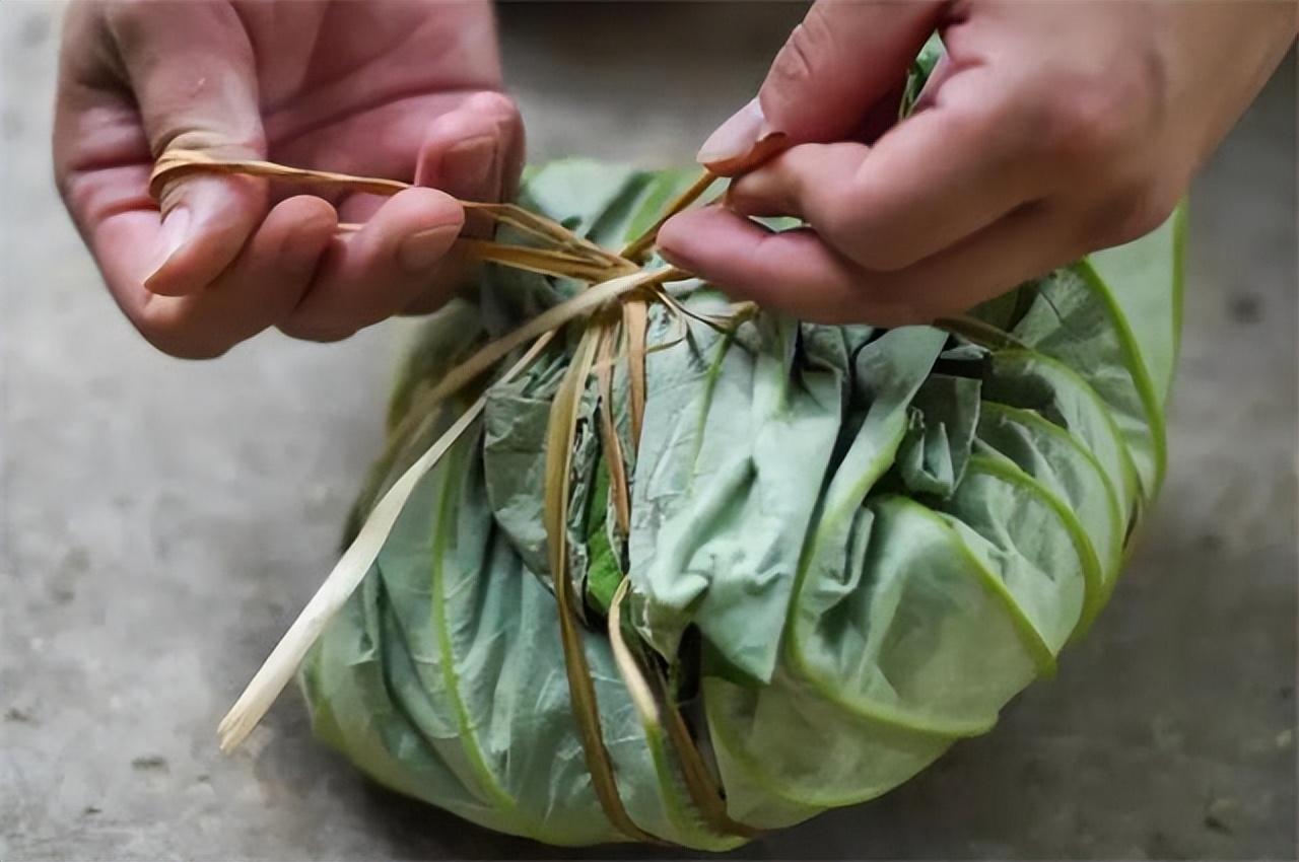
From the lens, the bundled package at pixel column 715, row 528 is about 43.4 cm away.
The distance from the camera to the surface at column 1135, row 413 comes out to 49.0 cm.
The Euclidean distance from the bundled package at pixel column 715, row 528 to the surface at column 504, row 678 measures 6.2 cm.
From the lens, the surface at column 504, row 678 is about 46.0 cm away.
